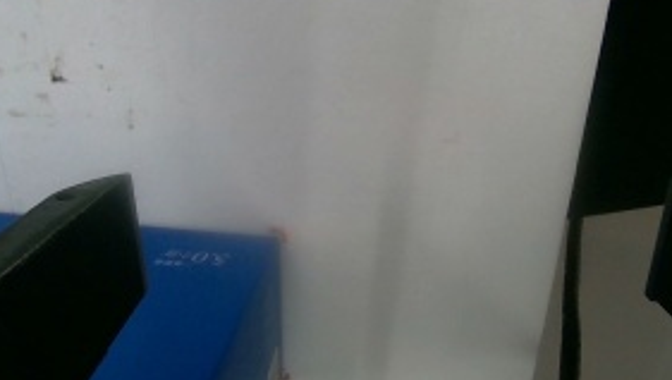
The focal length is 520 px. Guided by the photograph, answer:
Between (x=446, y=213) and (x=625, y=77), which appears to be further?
(x=625, y=77)

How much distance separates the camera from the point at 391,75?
0.240 meters

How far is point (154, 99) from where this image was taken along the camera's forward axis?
25.7 centimetres

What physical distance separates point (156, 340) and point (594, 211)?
1.121 feet

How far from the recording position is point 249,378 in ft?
0.753

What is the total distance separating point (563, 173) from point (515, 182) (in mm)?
23

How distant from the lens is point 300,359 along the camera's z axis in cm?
30.9

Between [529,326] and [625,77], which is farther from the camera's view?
[625,77]

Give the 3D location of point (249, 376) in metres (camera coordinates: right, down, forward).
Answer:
(-0.038, 0.081, 0.229)

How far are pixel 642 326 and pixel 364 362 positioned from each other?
3.106 ft

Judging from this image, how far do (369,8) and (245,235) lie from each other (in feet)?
0.429

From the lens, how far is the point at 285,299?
294mm

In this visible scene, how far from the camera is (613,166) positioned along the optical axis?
0.369 meters

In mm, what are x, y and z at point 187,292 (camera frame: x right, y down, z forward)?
(-64, 45, 228)

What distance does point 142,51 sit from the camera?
0.814ft

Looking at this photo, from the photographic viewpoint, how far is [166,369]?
18.6 cm

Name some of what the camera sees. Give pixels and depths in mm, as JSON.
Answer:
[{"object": "blue carton", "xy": [194, 342], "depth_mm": 199}]

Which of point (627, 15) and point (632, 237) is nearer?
point (627, 15)
